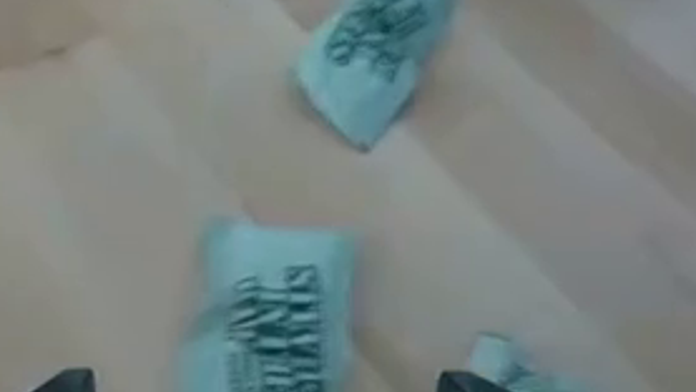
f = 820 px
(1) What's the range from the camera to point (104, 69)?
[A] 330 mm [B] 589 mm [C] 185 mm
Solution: C
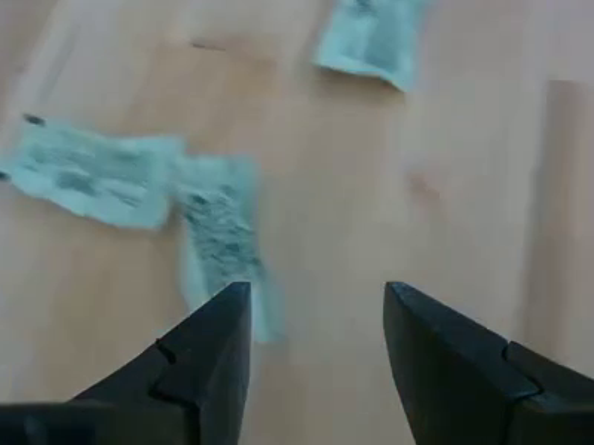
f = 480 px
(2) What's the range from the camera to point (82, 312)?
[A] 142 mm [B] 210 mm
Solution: A
